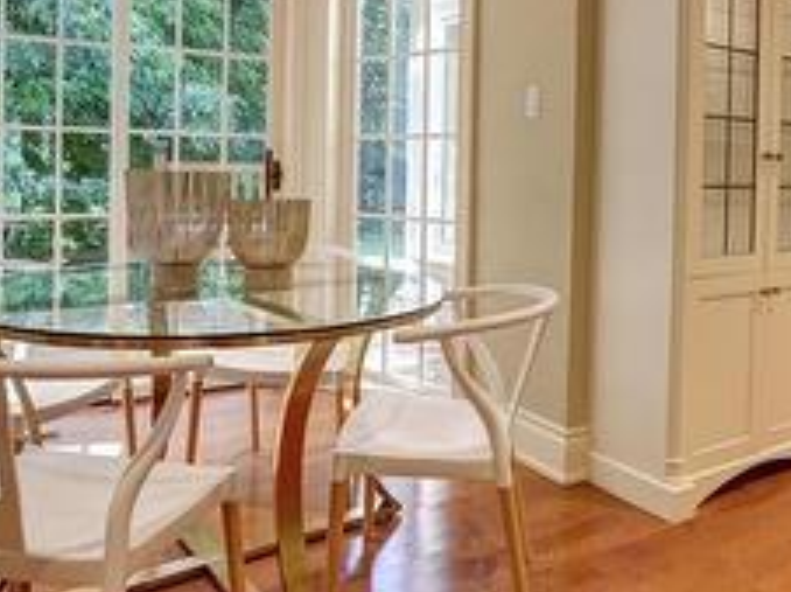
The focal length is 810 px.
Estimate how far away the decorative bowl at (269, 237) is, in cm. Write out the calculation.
Edge pixels: (225, 232), (310, 232)
Actual size ~ 22.3 cm
Size in pixels = 310 - 225 = 85 px
Depth = focal length * actual size / size in pixels = 810 * 22.3 / 85 = 212.5 cm
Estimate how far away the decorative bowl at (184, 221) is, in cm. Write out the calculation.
Edge pixels: (124, 196), (232, 196)
Actual size ~ 27.2 cm
Size in pixels = 232 - 124 = 108 px
Depth = focal length * actual size / size in pixels = 810 * 27.2 / 108 = 204.0 cm
